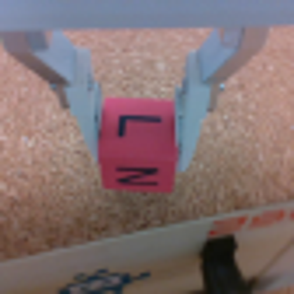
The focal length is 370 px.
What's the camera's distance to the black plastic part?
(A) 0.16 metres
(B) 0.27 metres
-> B
